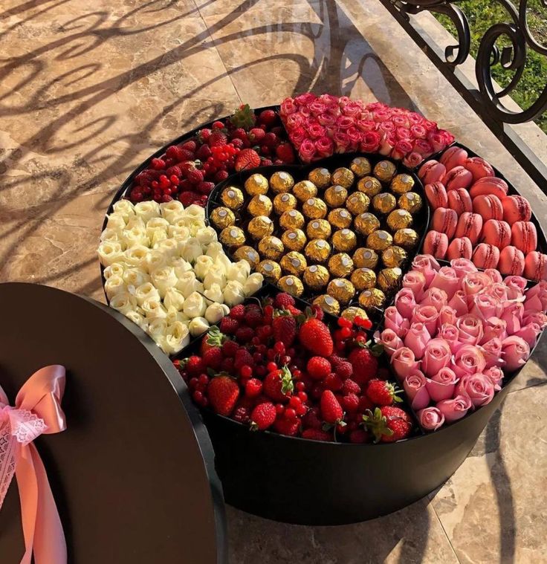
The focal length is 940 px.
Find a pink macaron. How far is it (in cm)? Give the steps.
Pixel: (488, 206)
Opposite edges: (473, 201), (502, 213)
Apparent size = sqrt((502 - 473)^2 + (213 - 201)^2) = 31 px
True size ≈ 4.0 cm
Distance = focal length * true size / apparent size = 940 * 4.0 / 31 = 121.3 cm
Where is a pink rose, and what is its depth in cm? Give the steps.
Pixel: (435, 357)
Opposite edges: (426, 375), (444, 339)
Apparent size = sqrt((444 - 426)^2 + (375 - 339)^2) = 40 px
True size ≈ 4.2 cm
Distance = focal length * true size / apparent size = 940 * 4.2 / 40 = 98.7 cm
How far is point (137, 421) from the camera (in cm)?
84.1
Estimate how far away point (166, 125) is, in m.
1.605
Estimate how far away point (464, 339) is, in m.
1.026
